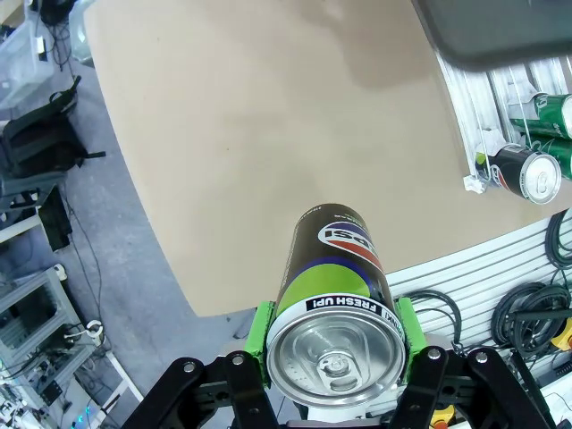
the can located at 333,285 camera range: 11.9 centimeters
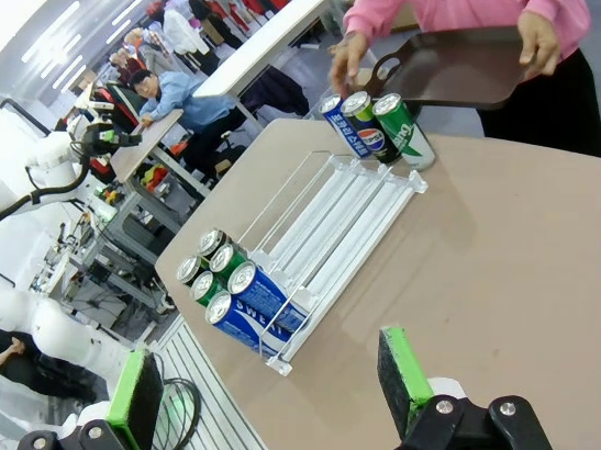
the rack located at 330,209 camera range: 74.4 centimeters
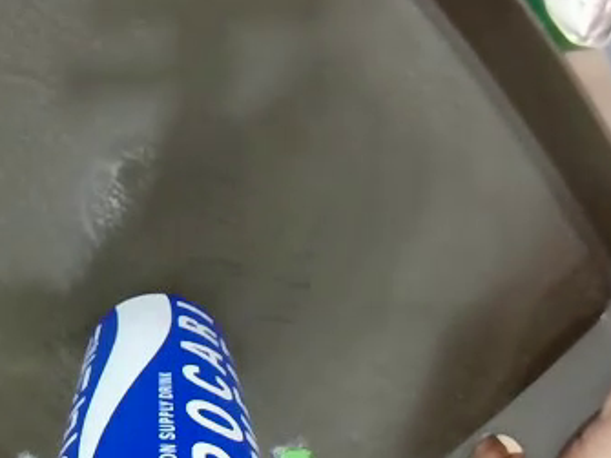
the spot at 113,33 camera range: 22.5 centimeters
